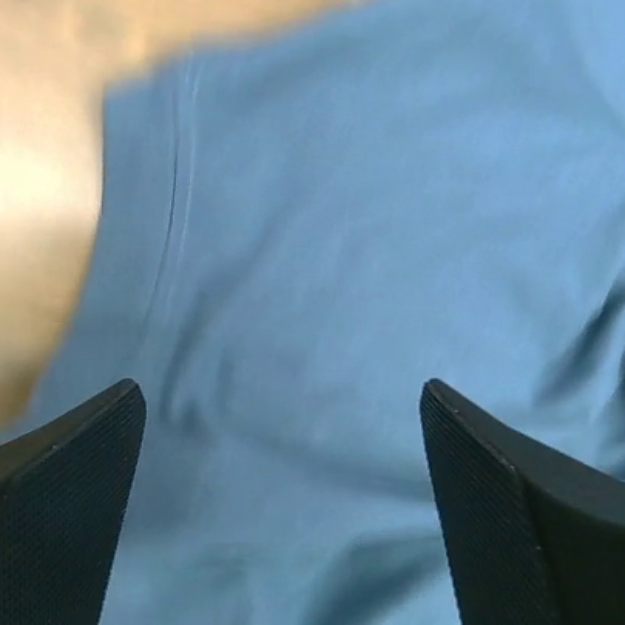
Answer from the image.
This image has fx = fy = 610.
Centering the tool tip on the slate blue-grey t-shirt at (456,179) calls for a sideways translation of 7.4 cm right.
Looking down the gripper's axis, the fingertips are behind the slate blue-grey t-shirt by 13.6 cm.
